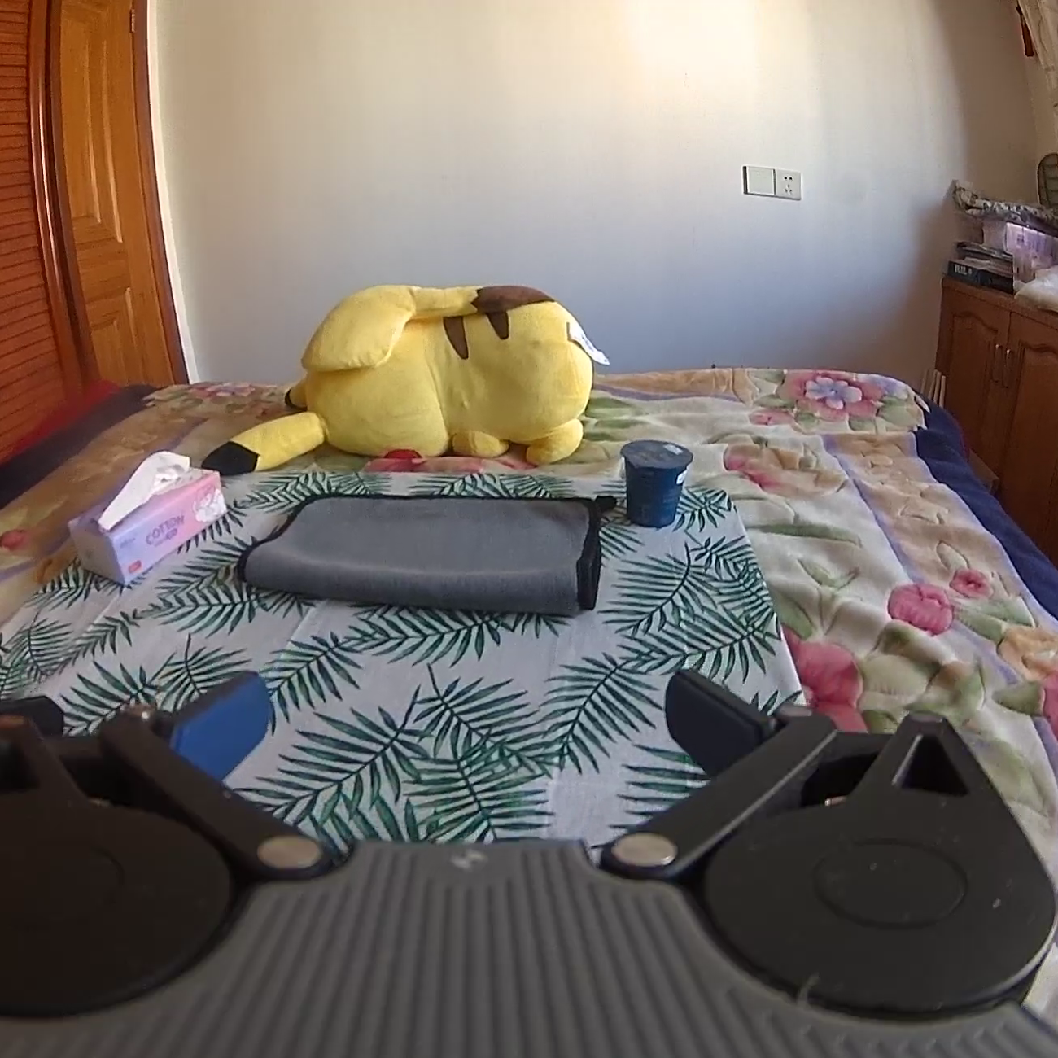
How long is the dark blue cup @ [654, 465] at its longest point, in m? Roughly is fine. Answer in a sentence.
The longest visible dimension of the dark blue cup @ [654, 465] is 0.08 meters.
Quick check: width of the dark blue cup @ [654, 465], in m? Roughly is fine. Answer in a sentence.
The span of the dark blue cup @ [654, 465] from edge to edge is 0.05 meters.
What's the spatial distance between the floral blanket @ [903, 608] and the grey cloth @ [447, 553], in m? Roughly is fine. Answer in a sentence.
The actual distance between the floral blanket @ [903, 608] and the grey cloth @ [447, 553] is close to 0.41 meters.
